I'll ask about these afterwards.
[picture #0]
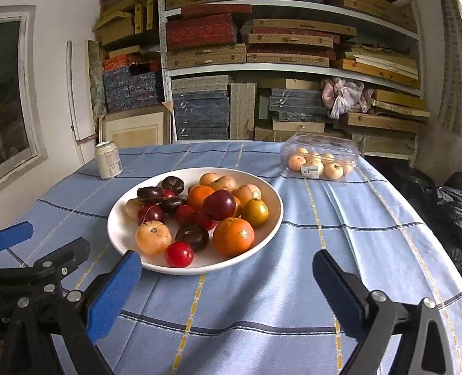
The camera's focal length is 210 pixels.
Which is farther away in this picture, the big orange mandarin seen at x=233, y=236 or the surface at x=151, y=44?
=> surface at x=151, y=44
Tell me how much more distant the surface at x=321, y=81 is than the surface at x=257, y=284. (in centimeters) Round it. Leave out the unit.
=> 104
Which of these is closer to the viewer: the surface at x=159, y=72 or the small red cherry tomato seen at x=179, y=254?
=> small red cherry tomato seen at x=179, y=254
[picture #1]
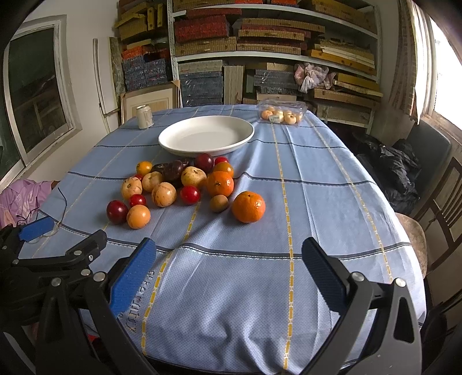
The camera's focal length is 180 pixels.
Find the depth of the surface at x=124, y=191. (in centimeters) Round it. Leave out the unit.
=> 30
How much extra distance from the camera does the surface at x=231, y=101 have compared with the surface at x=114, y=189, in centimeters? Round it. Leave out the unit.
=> 114
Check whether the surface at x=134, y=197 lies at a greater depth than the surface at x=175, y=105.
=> no
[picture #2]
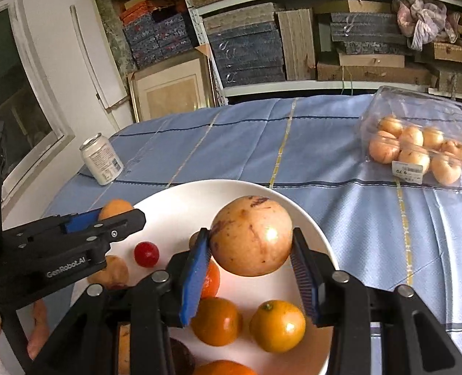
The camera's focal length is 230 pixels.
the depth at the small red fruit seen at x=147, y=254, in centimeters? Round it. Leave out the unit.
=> 21
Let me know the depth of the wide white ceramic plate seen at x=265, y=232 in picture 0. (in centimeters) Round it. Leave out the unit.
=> 26
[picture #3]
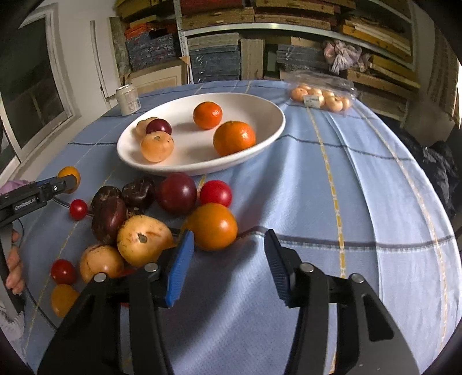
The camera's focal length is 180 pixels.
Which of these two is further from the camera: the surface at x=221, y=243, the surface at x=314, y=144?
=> surface at x=314, y=144
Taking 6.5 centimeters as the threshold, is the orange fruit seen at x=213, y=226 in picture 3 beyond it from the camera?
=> yes
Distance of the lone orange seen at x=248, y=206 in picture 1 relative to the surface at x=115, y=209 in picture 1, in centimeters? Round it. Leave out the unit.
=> 22
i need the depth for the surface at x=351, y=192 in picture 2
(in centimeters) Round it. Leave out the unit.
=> 22
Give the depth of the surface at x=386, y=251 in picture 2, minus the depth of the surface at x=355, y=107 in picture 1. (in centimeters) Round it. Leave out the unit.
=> -101
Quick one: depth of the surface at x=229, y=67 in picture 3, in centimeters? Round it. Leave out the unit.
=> 114
